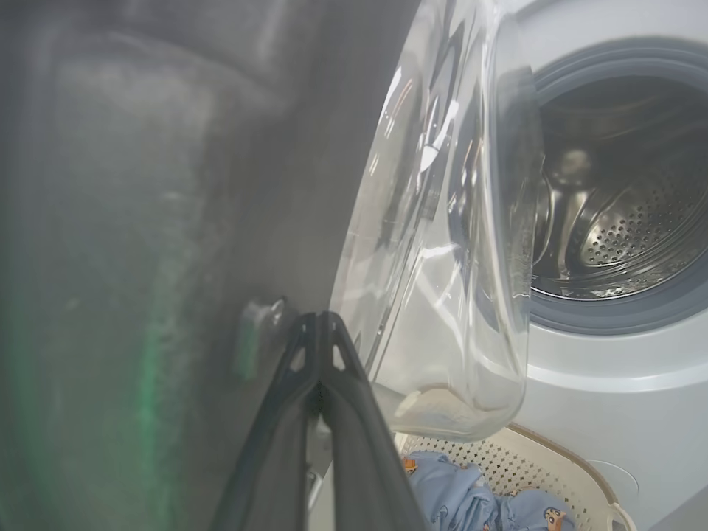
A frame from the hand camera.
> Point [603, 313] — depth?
Roughly 48.6 cm.
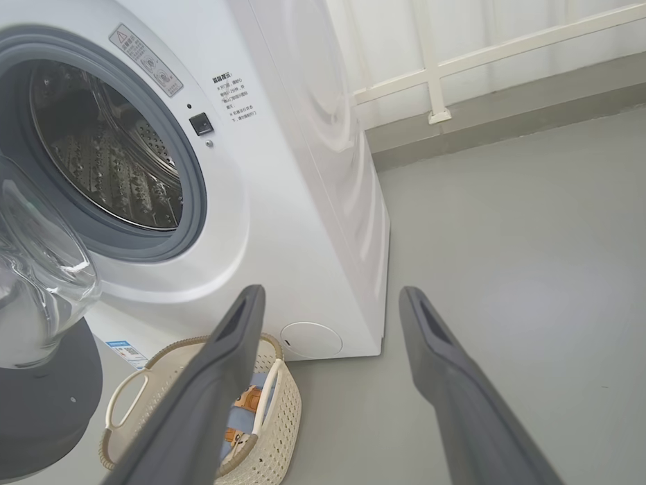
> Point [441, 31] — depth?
Roughly 114.0 cm.
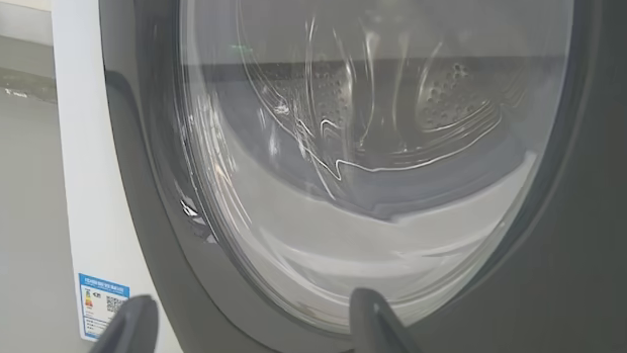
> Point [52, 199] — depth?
Roughly 94.4 cm.
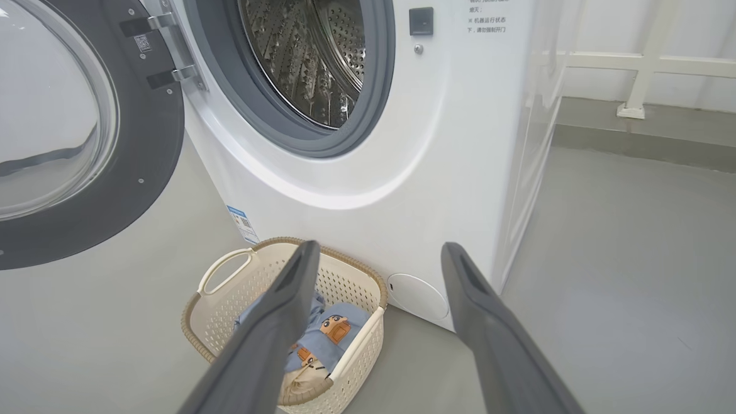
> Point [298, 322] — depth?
Roughly 8.3 cm.
